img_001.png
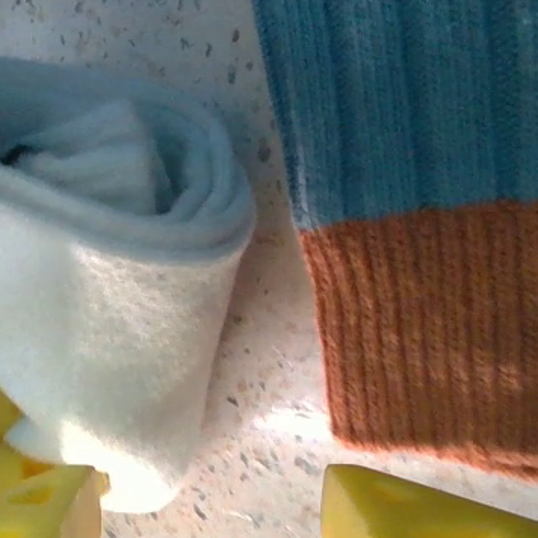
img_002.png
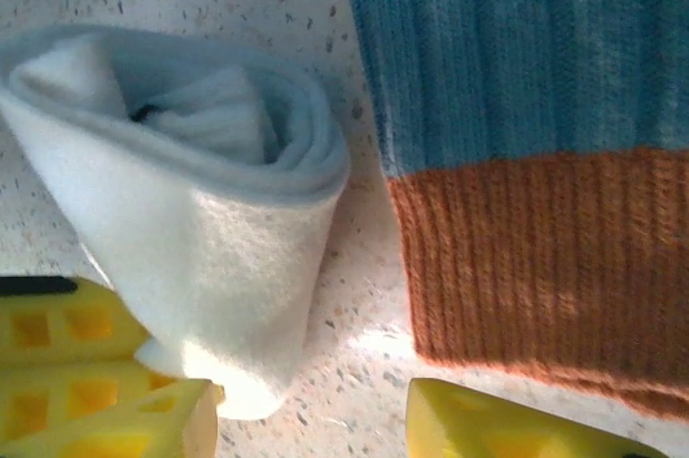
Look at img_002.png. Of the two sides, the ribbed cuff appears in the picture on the right.
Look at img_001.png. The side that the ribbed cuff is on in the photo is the right.
